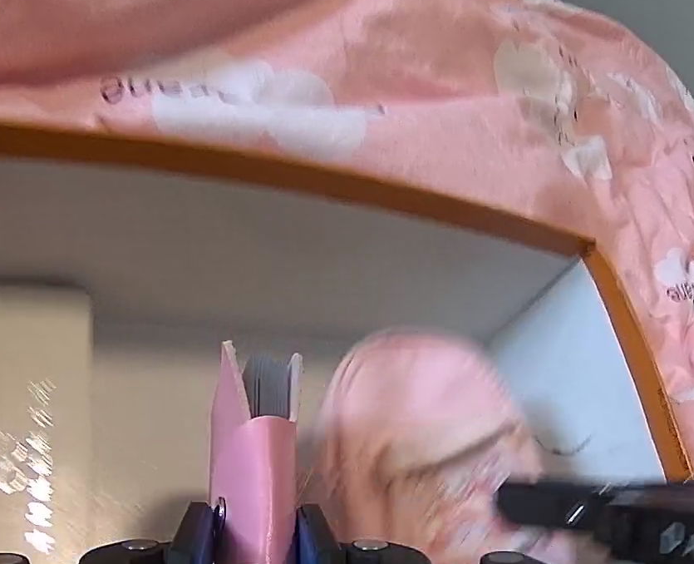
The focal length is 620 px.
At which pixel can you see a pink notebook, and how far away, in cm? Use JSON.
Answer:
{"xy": [255, 431], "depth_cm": 14.4}

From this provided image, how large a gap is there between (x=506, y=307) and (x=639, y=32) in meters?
2.248

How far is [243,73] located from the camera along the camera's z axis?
0.384 meters

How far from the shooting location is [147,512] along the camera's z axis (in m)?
0.234

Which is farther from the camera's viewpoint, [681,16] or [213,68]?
[681,16]

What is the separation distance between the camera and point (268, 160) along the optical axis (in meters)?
0.225

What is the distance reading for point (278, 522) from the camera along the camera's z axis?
131mm

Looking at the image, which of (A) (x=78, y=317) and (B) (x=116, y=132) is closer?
(B) (x=116, y=132)

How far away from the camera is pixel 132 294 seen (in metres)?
0.265

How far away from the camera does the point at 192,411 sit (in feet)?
0.897

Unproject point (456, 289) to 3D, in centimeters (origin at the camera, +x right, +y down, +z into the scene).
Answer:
(5.7, 0.3, 31.9)

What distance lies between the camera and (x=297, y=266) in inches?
10.93

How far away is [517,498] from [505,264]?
136 millimetres

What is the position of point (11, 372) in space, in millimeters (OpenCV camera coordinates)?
(-131, 33, 216)

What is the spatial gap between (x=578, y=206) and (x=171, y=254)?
1.211 feet

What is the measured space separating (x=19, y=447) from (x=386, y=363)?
0.472ft

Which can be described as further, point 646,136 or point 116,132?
point 646,136

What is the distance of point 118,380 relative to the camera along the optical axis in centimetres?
26.3
